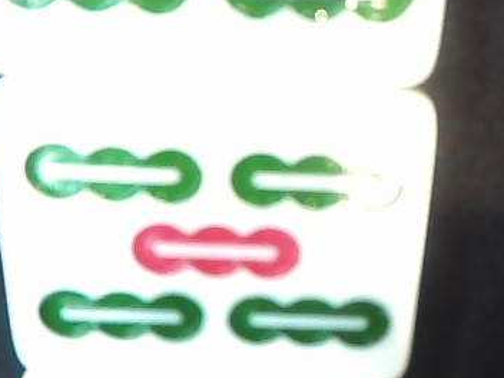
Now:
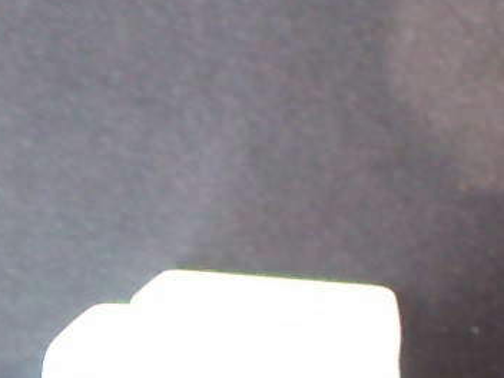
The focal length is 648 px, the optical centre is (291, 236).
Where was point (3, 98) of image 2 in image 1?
out of view
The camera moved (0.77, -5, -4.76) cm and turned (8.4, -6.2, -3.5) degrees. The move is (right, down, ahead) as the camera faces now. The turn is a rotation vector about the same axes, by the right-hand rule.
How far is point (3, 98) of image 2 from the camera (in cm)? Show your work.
Same point in image 1: out of view, so can't triangulate
Depth by eye ≈ 12.5 cm
